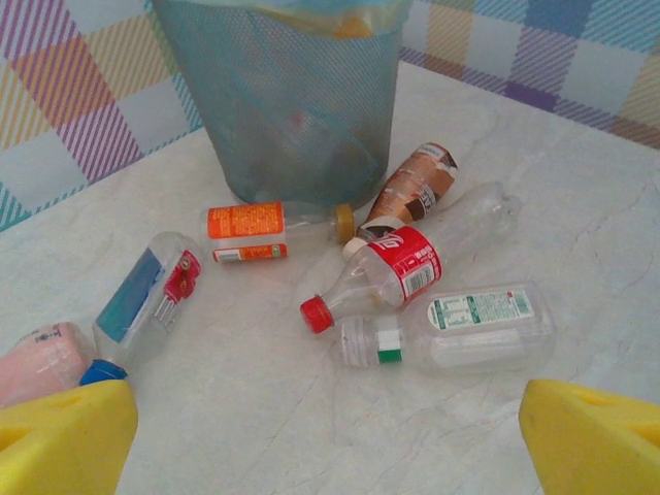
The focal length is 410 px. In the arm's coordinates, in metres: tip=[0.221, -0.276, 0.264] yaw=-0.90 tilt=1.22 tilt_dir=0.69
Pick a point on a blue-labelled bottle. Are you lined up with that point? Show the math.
Blue-labelled bottle: pixel (134, 324)
Where the gripper would land if lowered straight down: below the image
Gap right in the image ≈ -0.182 m
Gap up in the image ≈ 0.161 m
Image right, in the arm's axes = (cos(yaw), sin(yaw)) = (cos(-0.90), sin(-0.90)) = (0.622, -0.783)
Image up, in the arm's axes = (-sin(yaw), cos(yaw)) = (0.783, 0.622)
Move = gap right × image right + gap up × image up = -0.182 × (0.622, -0.783) + 0.161 × (0.783, 0.622) = (0.013, 0.243) m
New position = tip + move = (0.221, -0.276) + (0.013, 0.243) = (0.234, -0.033) m
Distance to move = √(0.013² + 0.243²) = 0.243 m
Lined up (within 0.02 m)? 0.243 ≥ 0.02, so no
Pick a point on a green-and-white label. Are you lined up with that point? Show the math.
Green-and-white label: pixel (466, 309)
Where the gripper would land if lowered straight down: below the image
Gap right in the image ≈ 0.099 m
Gap up in the image ≈ 0.144 m
Image right, in the arm's axes = (cos(yaw), sin(yaw)) = (cos(-0.90), sin(-0.90)) = (0.622, -0.783)
Image up, in the arm's axes = (-sin(yaw), cos(yaw)) = (0.783, 0.622)
Move = gap right × image right + gap up × image up = 0.099 × (0.622, -0.783) + 0.144 × (0.783, 0.622) = (0.174, 0.012) m
New position = tip + move = (0.221, -0.276) + (0.174, 0.012) = (0.395, -0.264) m
Distance to move = √(0.174² + 0.012²) = 0.174 m
Lined up (within 0.02 m)? 0.174 ≥ 0.02, so no
